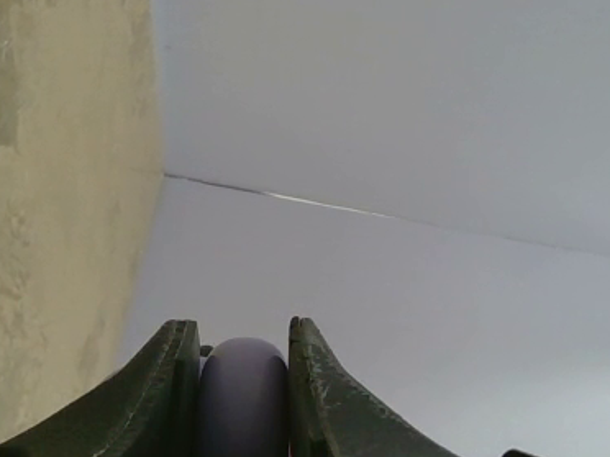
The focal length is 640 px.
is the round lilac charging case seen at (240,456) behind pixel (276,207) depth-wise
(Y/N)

N

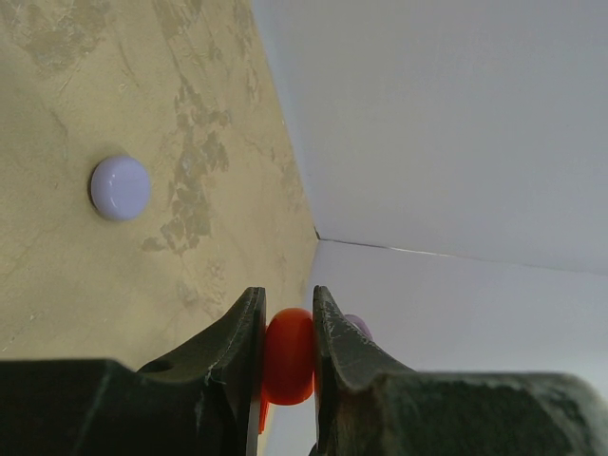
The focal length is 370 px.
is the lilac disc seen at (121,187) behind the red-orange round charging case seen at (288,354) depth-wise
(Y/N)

Y

